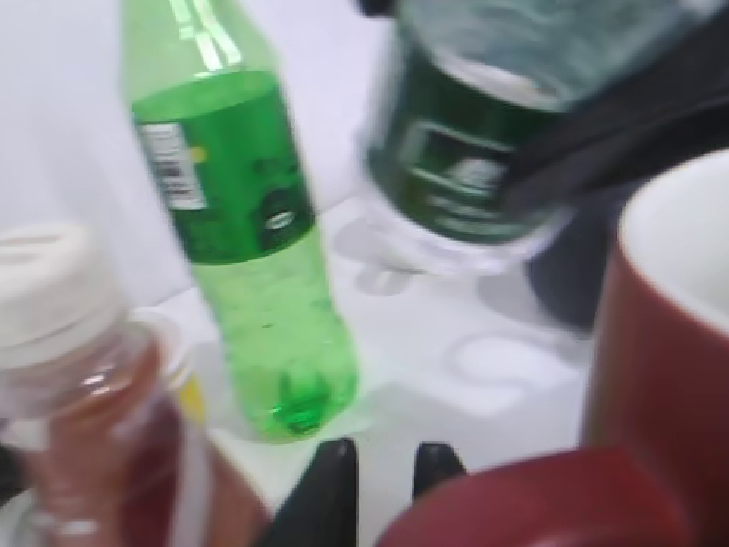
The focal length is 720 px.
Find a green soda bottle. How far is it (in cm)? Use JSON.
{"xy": [232, 208], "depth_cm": 26.6}
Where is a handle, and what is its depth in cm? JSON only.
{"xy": [522, 535], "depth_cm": 7.0}
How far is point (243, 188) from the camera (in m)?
0.264
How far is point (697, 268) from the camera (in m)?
0.115
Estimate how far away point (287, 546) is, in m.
0.084
